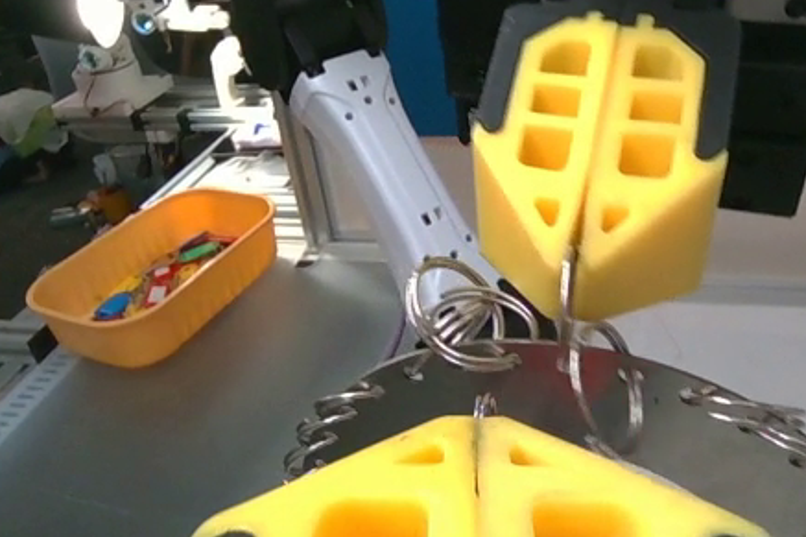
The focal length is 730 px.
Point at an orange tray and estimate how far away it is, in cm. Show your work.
Position in the image: (65, 296)
Edges: (61, 344), (270, 205)
Size in pixels = √((270 - 61)² + (344 - 205)²) = 251 px
Real size ≈ 24.7 cm
Distance from the camera = focal length · real size / size in pixels = 730 · 24.7 / 251 = 71.8 cm
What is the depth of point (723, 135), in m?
0.139
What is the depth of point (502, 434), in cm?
8.4
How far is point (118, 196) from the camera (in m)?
2.652
